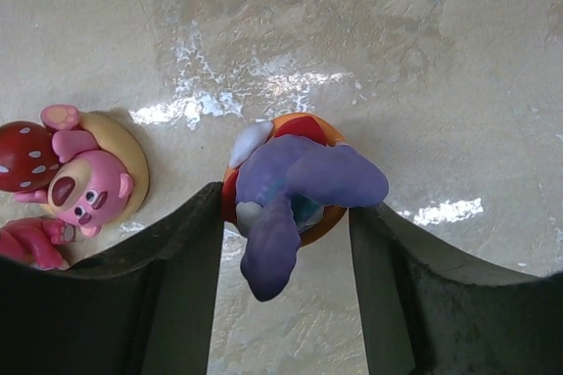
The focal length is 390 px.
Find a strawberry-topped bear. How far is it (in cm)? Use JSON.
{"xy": [19, 162], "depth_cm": 15.2}
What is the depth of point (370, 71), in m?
0.184
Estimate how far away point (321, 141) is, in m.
0.136
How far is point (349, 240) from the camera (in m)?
0.090
